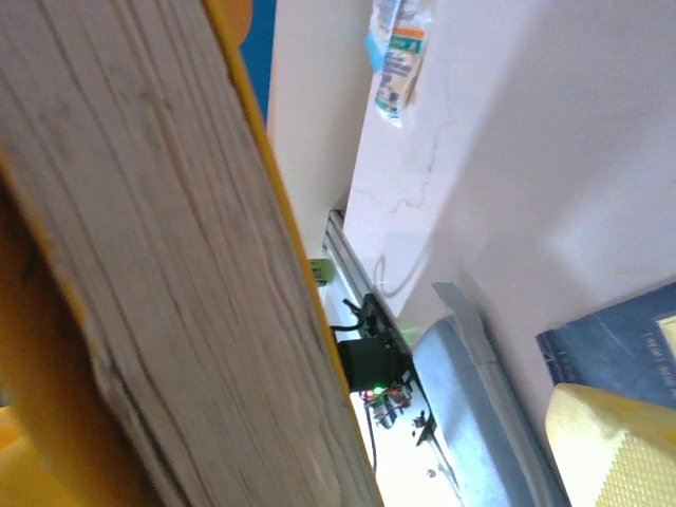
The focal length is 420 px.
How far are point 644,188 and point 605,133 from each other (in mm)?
43

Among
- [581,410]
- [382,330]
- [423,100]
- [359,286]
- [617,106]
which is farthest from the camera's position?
[359,286]

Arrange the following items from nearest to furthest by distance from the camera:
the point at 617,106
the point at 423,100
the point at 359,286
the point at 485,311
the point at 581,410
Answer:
the point at 581,410 → the point at 617,106 → the point at 485,311 → the point at 423,100 → the point at 359,286

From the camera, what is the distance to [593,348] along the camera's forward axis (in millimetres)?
245

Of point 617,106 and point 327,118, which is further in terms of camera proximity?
point 327,118

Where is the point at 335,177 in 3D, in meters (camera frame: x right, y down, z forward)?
(0.001, -0.126, 0.708)

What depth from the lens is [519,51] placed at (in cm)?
31.0

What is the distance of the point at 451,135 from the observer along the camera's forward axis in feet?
1.296

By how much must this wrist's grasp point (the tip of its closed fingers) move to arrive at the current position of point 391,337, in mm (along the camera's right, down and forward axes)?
(68, 71, 414)

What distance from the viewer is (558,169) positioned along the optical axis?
11.00 inches

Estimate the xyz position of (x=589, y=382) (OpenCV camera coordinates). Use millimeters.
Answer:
(155, 80, 249)

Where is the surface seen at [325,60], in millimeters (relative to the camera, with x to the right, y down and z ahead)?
(-13, -276, 594)

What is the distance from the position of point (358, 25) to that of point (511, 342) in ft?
1.570

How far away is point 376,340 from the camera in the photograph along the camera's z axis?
50.4 centimetres

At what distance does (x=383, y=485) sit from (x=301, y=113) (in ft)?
1.770

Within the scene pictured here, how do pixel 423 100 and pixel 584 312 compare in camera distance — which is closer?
pixel 584 312

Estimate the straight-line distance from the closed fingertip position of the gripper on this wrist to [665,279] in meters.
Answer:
0.213

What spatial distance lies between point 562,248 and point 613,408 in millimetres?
226

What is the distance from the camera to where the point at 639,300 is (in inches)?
8.62

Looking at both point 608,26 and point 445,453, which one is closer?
point 608,26

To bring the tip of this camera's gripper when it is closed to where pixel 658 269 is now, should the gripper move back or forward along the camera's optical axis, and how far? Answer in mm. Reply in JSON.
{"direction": "forward", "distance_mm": 125}

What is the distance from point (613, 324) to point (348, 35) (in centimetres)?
51.3

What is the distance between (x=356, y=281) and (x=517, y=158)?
0.355m

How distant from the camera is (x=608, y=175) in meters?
0.245

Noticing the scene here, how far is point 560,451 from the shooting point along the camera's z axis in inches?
3.53

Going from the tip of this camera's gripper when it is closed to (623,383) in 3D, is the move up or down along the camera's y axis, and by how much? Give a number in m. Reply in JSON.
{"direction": "down", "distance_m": 0.040}

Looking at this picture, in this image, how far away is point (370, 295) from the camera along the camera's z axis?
573mm
